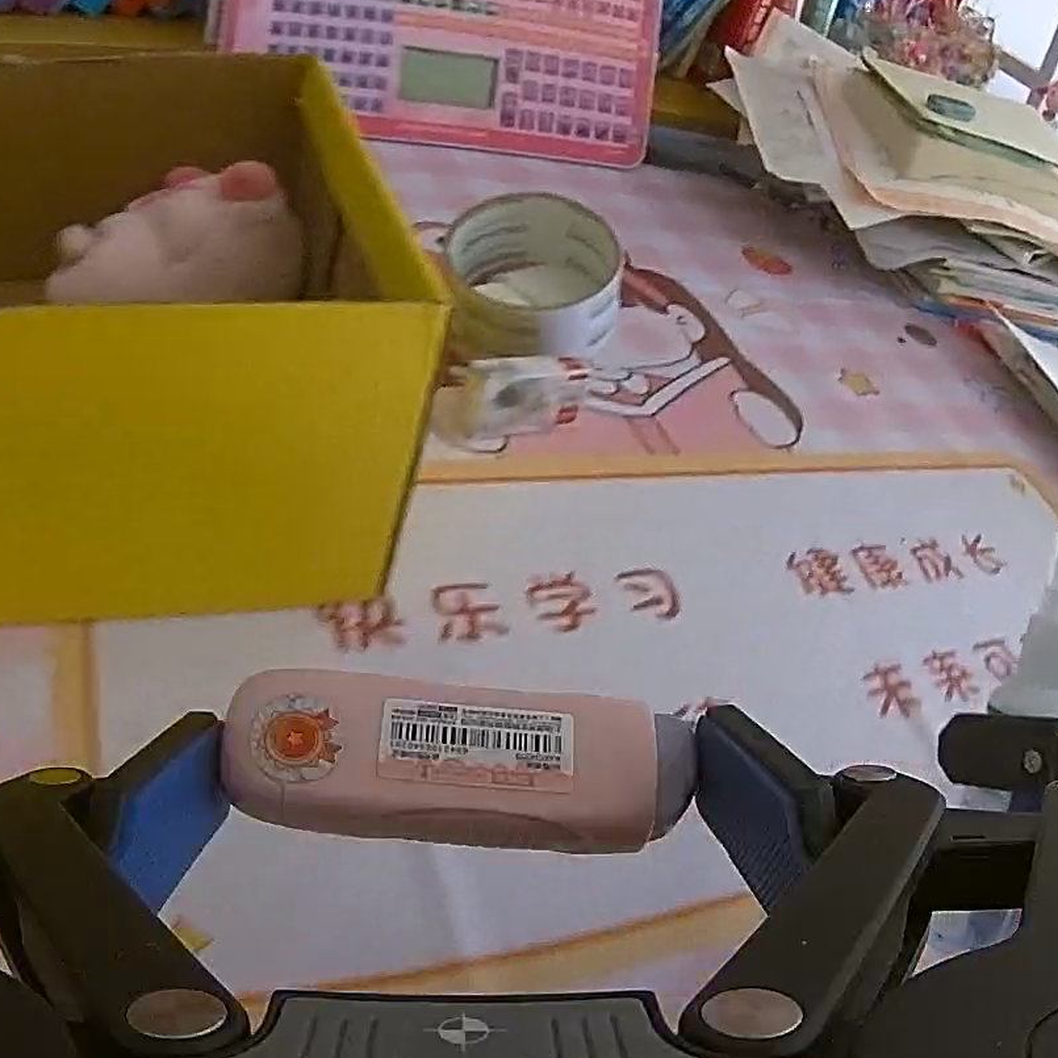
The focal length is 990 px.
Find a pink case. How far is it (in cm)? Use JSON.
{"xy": [330, 753], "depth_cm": 12.6}
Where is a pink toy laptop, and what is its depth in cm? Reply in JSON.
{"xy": [476, 0], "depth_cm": 63.0}
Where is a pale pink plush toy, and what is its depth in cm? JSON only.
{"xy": [205, 237], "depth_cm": 36.3}
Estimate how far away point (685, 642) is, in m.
0.355
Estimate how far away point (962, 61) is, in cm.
77.1
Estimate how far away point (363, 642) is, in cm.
32.2
